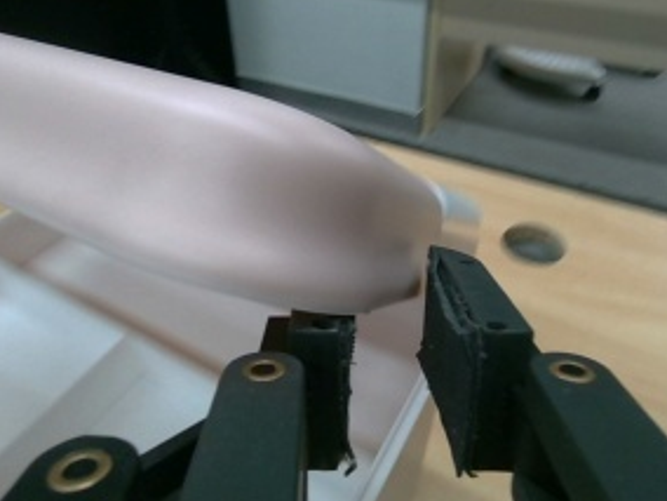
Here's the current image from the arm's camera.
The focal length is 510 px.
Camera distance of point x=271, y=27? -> 66.8 inches
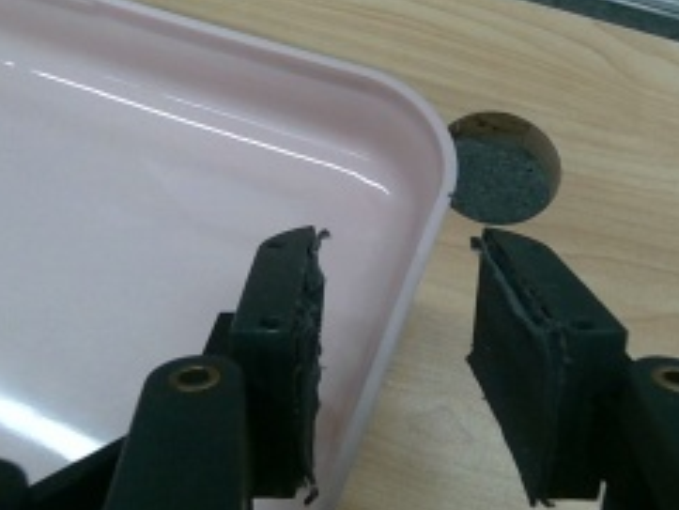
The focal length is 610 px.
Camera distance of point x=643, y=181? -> 9.0 inches
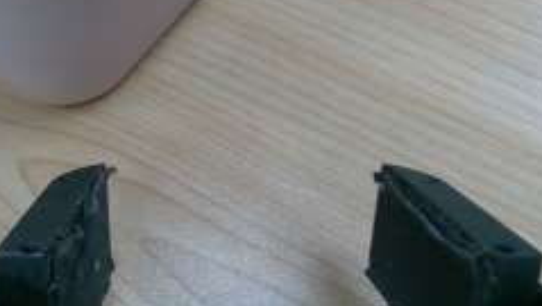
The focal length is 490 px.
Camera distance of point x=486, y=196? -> 5.5 inches
